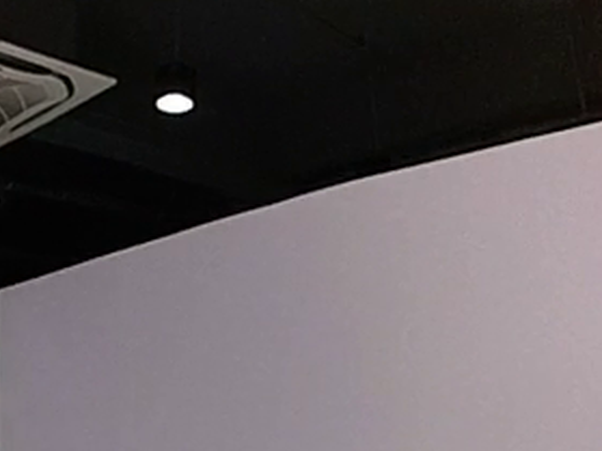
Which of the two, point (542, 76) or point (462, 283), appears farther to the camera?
point (542, 76)

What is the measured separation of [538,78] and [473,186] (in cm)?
153.7

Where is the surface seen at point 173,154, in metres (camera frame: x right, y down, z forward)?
(-0.388, -0.222, 2.239)

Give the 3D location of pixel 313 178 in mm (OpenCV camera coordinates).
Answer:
(42, -155, 2415)

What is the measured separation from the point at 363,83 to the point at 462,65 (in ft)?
0.892

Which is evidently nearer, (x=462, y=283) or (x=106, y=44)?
(x=462, y=283)

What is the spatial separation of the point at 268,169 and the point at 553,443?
192.0 centimetres

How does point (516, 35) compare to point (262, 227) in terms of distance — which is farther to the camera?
point (516, 35)

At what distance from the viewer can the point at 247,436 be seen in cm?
63.0

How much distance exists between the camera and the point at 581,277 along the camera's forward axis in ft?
1.594

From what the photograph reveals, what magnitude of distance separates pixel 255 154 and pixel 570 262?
5.961 feet

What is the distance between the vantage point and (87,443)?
0.759m

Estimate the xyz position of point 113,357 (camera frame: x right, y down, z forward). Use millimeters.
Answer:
(-200, 138, 758)

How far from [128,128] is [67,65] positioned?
353 mm

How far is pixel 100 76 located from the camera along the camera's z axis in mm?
1820

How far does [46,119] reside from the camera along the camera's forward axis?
1.928 meters

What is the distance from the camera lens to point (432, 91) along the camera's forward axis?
6.616 ft

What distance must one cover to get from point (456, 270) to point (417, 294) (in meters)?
0.037

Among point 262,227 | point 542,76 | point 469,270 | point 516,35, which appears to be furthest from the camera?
point 542,76

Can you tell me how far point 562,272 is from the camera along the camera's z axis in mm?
495

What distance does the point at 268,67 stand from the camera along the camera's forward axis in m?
1.902

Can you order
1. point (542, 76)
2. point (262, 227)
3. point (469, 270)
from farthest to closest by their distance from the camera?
1. point (542, 76)
2. point (262, 227)
3. point (469, 270)

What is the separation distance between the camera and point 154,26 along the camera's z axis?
172.9 cm
